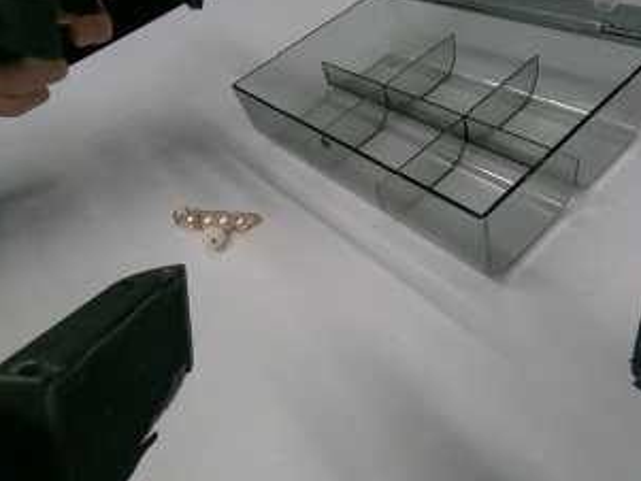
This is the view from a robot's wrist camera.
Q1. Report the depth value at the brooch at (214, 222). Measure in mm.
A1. Somewhere near 263 mm.

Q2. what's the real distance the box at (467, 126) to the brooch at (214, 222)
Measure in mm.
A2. I get 145 mm.

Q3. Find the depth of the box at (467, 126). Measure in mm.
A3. I'd say 227 mm.

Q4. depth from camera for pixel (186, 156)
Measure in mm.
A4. It's 327 mm away.

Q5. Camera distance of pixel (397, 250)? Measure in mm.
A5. Looks like 216 mm.

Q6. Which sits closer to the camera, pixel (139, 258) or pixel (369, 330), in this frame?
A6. Pixel (369, 330) is closer.

